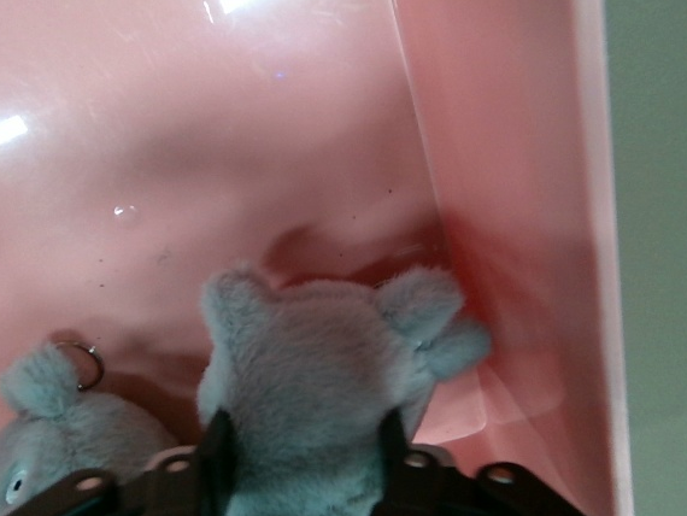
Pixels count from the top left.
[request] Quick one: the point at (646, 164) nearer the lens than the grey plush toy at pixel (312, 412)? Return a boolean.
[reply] False
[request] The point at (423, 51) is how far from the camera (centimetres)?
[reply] 14cm.
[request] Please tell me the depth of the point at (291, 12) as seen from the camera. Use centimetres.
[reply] 14cm.
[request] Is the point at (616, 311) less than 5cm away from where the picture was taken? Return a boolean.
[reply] False
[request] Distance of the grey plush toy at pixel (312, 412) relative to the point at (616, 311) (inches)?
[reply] 3in.
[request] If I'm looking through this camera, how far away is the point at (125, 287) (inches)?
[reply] 7in.
